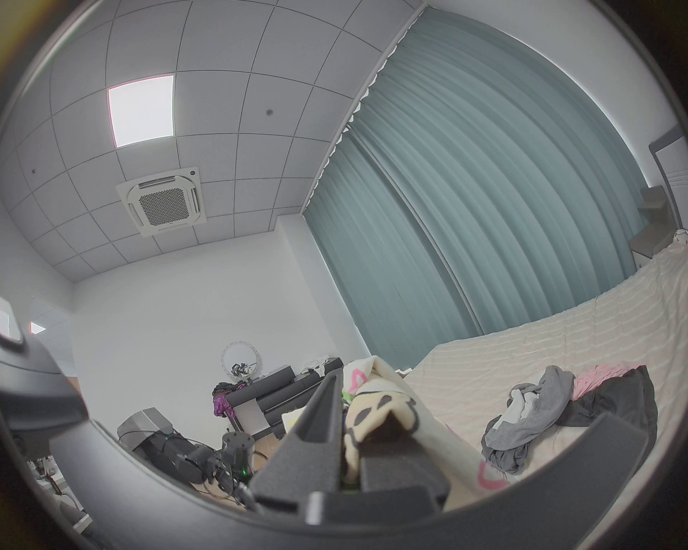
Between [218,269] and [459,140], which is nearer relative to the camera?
[459,140]

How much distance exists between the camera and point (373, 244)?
204.2 centimetres

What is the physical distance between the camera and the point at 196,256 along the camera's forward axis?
7.799 ft

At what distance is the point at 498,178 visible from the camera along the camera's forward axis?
93.9cm

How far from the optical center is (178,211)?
5.589ft

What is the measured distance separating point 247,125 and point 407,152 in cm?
153.6

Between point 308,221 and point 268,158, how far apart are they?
131.1 cm

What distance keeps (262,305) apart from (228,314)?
50.5cm

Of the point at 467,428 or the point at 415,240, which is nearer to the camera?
the point at 467,428

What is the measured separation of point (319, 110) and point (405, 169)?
3.777ft

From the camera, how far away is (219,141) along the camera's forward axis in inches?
53.11

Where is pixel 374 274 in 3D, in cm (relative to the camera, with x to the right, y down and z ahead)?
(36.7, -0.9, 213.9)

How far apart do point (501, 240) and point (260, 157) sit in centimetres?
243.6

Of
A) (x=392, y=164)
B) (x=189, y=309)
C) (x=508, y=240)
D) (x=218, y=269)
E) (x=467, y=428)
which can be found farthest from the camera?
(x=218, y=269)

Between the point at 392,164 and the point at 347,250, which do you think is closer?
the point at 392,164

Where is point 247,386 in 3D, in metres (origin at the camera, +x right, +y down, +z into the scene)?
(-1.068, 1.246, 1.737)

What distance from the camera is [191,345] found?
1892mm

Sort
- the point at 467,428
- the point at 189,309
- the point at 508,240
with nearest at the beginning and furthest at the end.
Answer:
the point at 467,428 < the point at 508,240 < the point at 189,309

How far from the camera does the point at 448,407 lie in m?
0.639

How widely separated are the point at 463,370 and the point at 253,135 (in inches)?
101.92

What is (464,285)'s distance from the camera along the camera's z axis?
1342mm

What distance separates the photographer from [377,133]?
1.566 metres

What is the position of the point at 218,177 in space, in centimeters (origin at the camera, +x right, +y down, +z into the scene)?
(-141.3, -111.1, 170.1)
